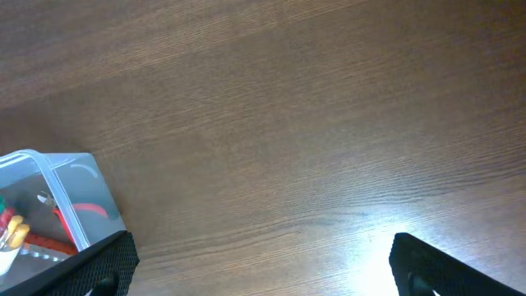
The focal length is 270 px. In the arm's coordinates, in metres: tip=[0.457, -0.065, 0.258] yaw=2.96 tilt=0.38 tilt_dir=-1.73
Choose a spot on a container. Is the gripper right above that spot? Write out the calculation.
Container: at (55, 176)
Where the gripper would land: (263, 163)
Offset right in the image ≈ -0.214 m
Offset up in the image ≈ -0.005 m
Image right, in the arm's axes = (cos(yaw), sin(yaw)) = (cos(2.96), sin(2.96)) = (-0.984, 0.181)
Image up, in the arm's axes = (-sin(yaw), cos(yaw)) = (-0.181, -0.984)
Move = offset right × image right + offset up × image up = -0.214 × (-0.984, 0.181) + (-0.005) × (-0.181, -0.984) = (0.211, -0.034) m
Target = tip + move = (0.457, -0.065) + (0.211, -0.034) = (0.668, -0.099) m
Length of the move = √(0.211² + (-0.034)²) = 0.214 m
Lined up (within 0.02 m)? 0.214 ≥ 0.02, so no
